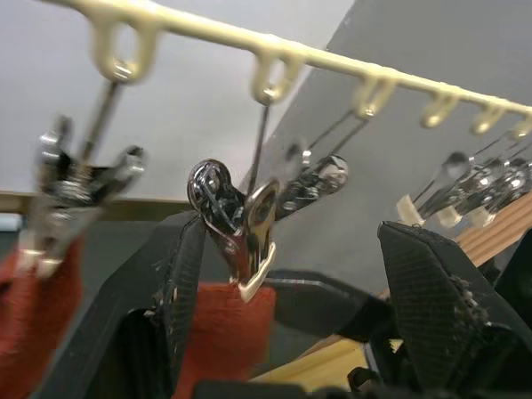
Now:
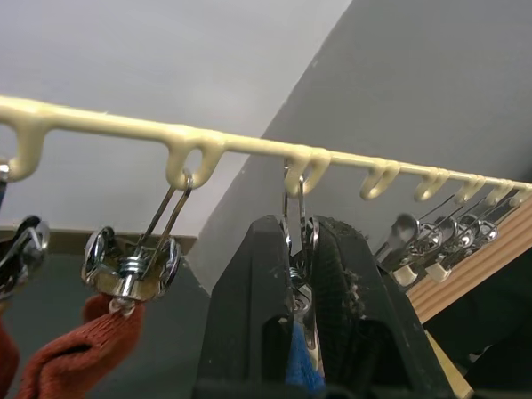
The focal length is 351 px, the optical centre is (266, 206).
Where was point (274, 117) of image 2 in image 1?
[303, 80]
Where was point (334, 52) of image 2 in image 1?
[366, 8]
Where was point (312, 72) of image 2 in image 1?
[343, 31]
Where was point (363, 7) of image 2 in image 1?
out of view
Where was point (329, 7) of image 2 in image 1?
out of view
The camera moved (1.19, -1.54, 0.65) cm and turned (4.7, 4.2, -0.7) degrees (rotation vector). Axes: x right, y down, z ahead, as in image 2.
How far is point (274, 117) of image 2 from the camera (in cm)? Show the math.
Match in image 1: (303, 80)
Lens distortion: small
Without the rotation = (303, 80) rotated by (-4.7, -4.2, 0.7) degrees = (278, 112)
Disparity in y = 112 - 117 = -5 px, too small to triangulate
Depth by eye ≈ 100.4 cm
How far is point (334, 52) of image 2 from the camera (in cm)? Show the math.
Match in image 1: (366, 8)
Lens distortion: small
Without the rotation = (366, 8) rotated by (-4.7, -4.2, 0.7) degrees = (337, 48)
Disparity in y = 48 - 52 = -4 px, too small to triangulate
Depth by eye ≈ 87.6 cm
